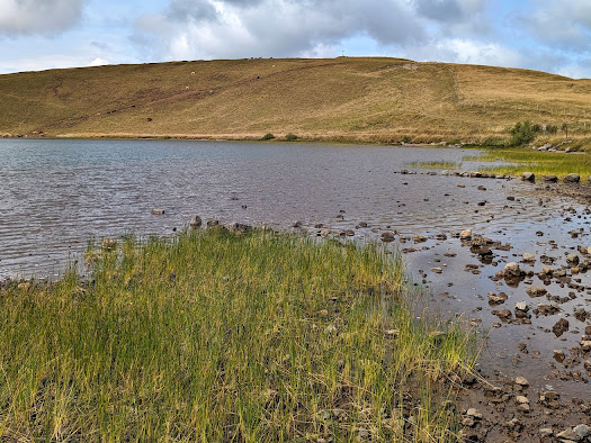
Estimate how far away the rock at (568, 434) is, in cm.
525.2
